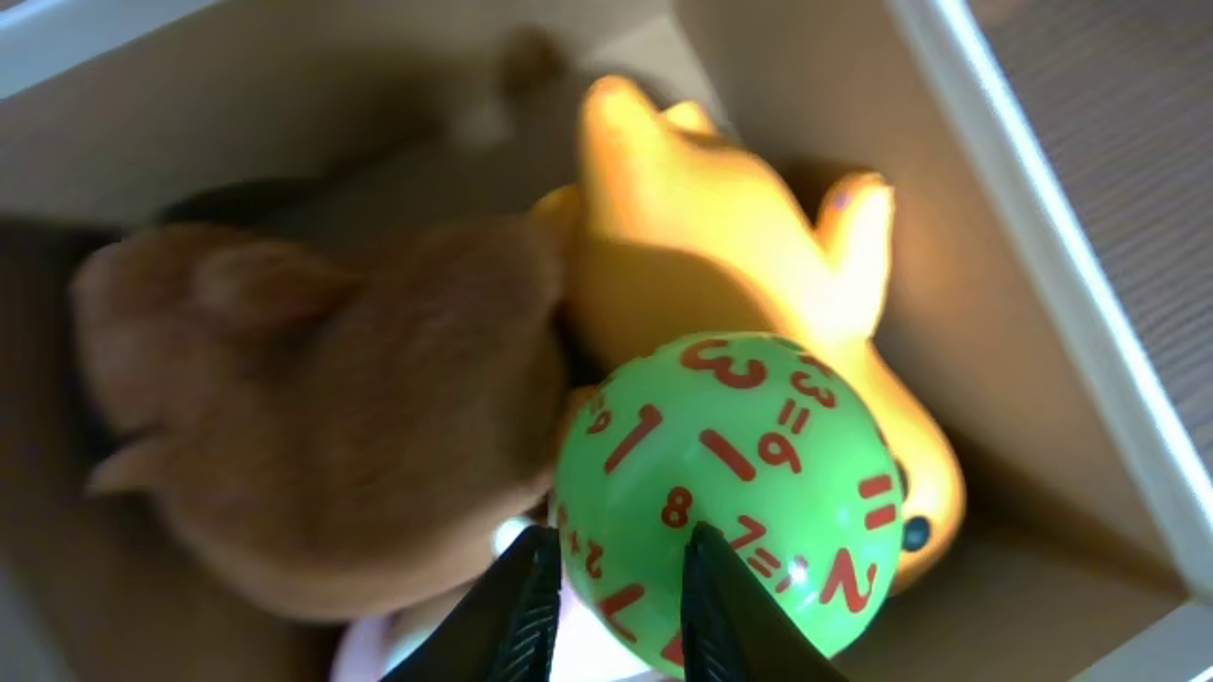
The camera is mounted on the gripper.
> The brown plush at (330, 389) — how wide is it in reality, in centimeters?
8.8 cm.
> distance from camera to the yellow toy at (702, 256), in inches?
5.4 in.
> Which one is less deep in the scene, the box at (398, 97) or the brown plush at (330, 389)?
The brown plush.
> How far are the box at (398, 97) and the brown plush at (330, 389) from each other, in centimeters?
8.9 cm.
